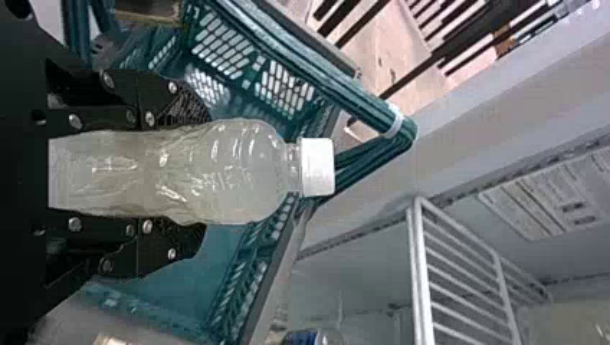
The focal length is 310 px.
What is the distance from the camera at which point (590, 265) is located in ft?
1.34

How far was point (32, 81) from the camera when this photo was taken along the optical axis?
0.08 metres

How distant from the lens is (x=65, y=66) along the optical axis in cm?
10.3

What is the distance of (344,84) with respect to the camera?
0.533 feet

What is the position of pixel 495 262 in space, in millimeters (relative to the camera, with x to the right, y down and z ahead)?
(230, 113, 384)

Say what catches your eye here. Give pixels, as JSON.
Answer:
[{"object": "basket wall", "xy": [288, 89]}]

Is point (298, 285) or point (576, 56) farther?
point (298, 285)

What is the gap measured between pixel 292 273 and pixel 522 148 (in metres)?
0.42

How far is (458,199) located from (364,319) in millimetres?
460

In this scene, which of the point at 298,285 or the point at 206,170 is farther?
the point at 298,285

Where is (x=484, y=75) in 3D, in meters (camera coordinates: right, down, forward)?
(0.139, -0.077, 0.248)

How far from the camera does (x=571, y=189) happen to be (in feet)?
0.98

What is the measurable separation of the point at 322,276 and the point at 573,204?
0.38 metres

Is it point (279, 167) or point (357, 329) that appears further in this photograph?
point (357, 329)

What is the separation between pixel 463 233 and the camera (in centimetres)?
36.4

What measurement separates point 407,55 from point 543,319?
232.4cm

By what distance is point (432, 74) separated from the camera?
2.69m

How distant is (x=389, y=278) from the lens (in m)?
0.53
